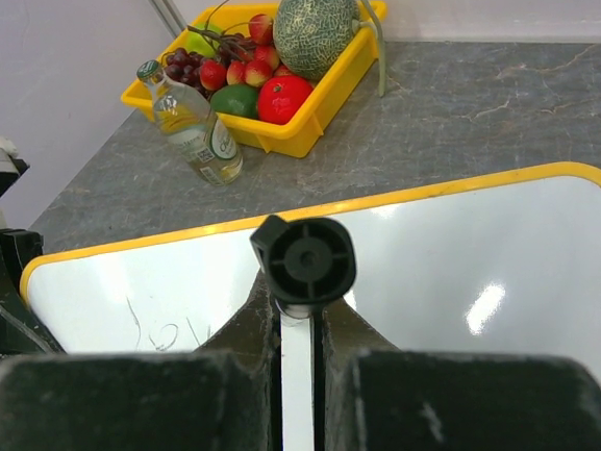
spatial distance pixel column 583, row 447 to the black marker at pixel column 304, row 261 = 0.046 m
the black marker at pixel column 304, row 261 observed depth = 0.070 m
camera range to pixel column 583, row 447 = 0.030 m
